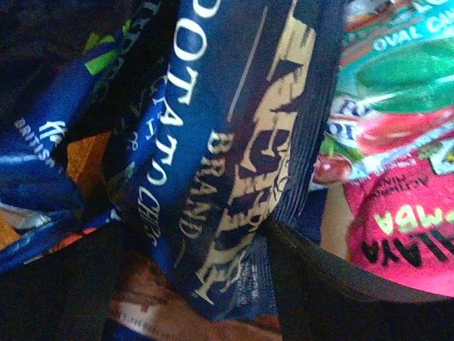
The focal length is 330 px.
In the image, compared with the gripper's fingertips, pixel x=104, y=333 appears lower.
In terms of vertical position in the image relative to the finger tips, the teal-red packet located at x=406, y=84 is further up.
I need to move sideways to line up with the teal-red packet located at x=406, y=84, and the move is 8.2 centimetres right.
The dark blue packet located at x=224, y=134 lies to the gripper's right.
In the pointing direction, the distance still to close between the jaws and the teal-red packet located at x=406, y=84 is 2.6 centimetres.
